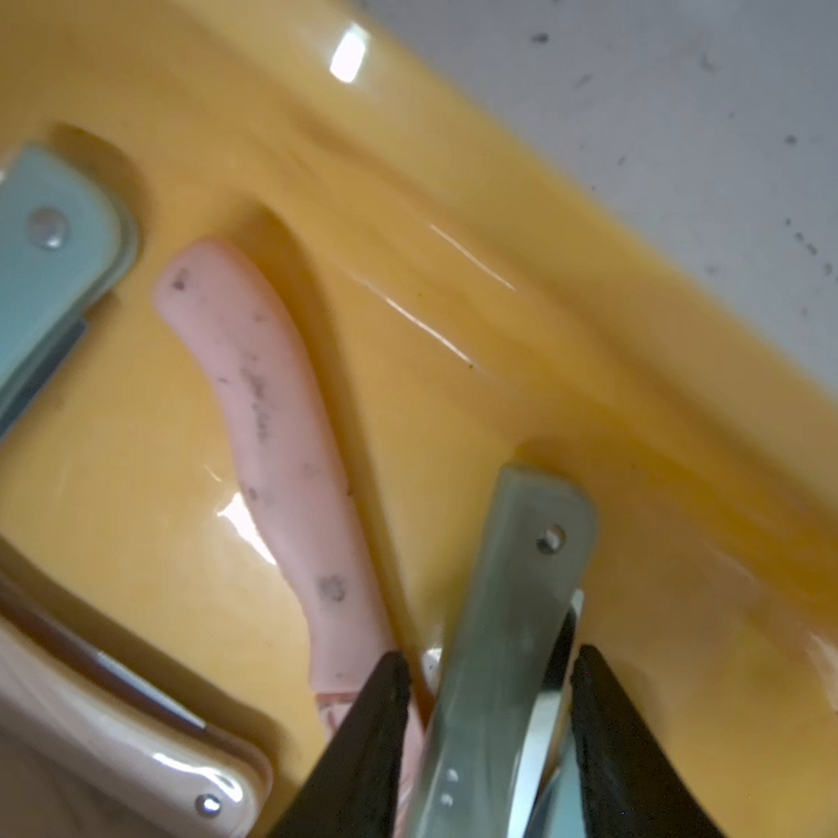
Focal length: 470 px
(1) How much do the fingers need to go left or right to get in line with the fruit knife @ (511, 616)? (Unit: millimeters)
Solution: Probably 4 mm to the right.
